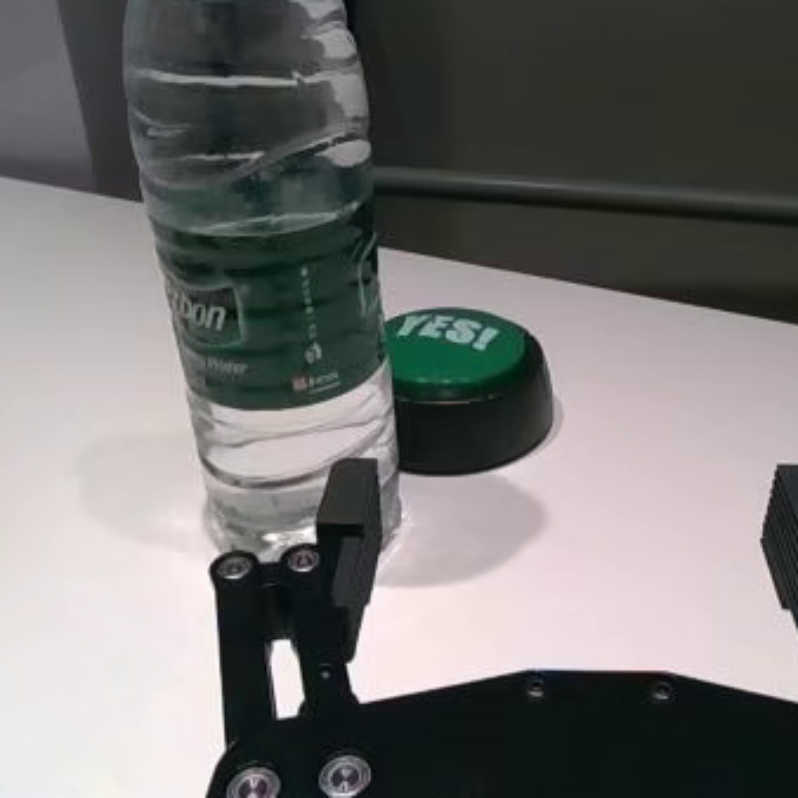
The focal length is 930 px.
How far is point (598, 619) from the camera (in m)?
0.29
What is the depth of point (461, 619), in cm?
29.0
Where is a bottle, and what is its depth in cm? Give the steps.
Position in the image: (241, 67)
Opposite edges: (141, 189), (369, 148)
Span in pixels = sqrt((369 - 141)^2 + (189 - 148)^2) = 232 px
Real span ≈ 6.0 cm
Distance from the camera = focal length * real span / span in pixels = 930 * 6.0 / 232 = 24.1 cm
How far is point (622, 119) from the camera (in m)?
0.90
